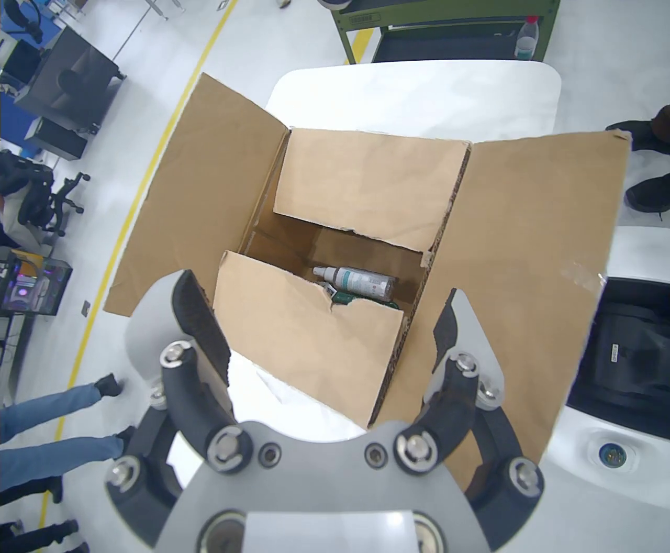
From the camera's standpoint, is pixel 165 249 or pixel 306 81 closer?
pixel 165 249

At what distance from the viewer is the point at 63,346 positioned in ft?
6.82

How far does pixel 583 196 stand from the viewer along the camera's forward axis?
0.16m

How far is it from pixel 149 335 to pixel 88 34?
6504mm

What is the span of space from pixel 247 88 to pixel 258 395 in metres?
2.12

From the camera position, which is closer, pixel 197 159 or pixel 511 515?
pixel 511 515

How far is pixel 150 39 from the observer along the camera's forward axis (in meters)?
2.84

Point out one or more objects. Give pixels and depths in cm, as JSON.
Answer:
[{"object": "bottle", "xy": [361, 280], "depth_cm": 38.8}]

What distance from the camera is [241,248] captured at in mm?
340

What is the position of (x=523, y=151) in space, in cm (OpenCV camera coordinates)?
(16.8, -10.9, 20.2)

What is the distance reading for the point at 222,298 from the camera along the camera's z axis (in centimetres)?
33.0

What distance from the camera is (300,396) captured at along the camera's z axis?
0.44 m

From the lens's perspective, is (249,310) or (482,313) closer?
(482,313)

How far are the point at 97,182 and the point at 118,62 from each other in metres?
2.11

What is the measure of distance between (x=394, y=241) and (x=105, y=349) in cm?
236.0

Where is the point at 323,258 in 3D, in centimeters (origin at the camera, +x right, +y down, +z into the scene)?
(-0.3, -3.9, 46.4)

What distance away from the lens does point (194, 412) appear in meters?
0.07

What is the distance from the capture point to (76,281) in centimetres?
222.1
